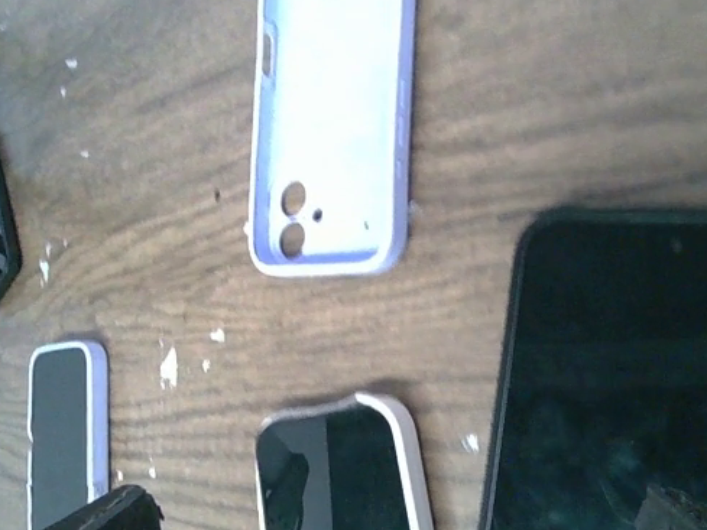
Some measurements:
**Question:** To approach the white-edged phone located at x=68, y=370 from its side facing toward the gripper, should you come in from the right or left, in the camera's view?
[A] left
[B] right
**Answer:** B

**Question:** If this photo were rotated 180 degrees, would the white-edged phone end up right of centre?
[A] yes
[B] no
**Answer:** A

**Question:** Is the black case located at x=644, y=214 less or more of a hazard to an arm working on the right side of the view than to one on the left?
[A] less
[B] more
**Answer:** B

